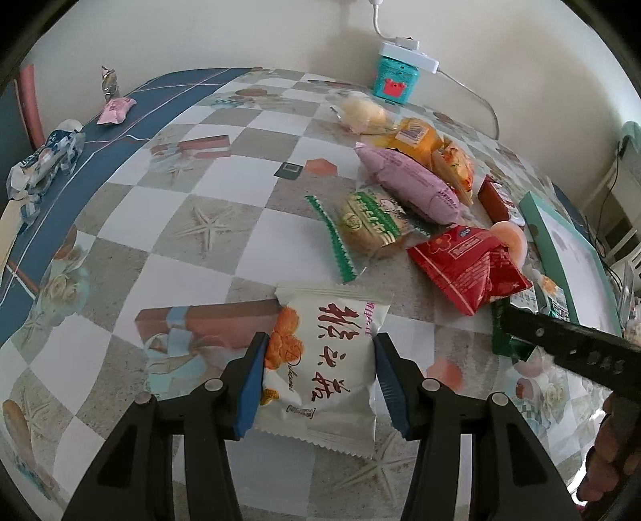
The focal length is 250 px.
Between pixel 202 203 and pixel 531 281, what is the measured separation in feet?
1.096

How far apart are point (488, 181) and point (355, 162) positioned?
0.173 meters

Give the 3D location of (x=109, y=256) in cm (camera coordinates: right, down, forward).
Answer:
(-15.7, -1.4, 13.3)

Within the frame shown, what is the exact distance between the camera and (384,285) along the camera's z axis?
161 mm

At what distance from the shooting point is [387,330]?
14.4 centimetres

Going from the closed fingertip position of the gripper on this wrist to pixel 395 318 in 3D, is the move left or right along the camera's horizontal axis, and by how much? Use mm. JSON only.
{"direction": "right", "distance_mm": 49}

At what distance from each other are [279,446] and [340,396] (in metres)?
0.046

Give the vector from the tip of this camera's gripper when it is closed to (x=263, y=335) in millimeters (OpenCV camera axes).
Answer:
(-25, -7, -22)

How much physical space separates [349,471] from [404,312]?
0.339ft

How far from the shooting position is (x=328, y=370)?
0.100m

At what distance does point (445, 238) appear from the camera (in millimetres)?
166

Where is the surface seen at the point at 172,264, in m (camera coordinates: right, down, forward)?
(-0.097, -0.007, 0.141)

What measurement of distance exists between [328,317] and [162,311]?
0.099 metres

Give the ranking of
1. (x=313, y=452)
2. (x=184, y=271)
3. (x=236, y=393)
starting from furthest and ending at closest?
(x=184, y=271), (x=313, y=452), (x=236, y=393)

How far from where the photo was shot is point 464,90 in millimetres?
369

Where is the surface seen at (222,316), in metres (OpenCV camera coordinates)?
(-0.055, 0.023, 0.132)

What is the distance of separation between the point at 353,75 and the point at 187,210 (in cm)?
49.2

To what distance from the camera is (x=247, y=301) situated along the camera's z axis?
13.9 centimetres

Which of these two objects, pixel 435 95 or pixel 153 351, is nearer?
pixel 153 351

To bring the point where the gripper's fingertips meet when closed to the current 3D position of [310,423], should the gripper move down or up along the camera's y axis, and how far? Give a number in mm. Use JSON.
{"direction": "down", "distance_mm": 27}

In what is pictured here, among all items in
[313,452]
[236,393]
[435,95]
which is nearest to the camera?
[236,393]

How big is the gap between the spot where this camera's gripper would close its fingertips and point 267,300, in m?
0.038

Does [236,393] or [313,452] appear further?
[313,452]

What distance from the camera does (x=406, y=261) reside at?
17.5cm

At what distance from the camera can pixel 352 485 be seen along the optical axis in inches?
3.66

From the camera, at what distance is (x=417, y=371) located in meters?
0.084
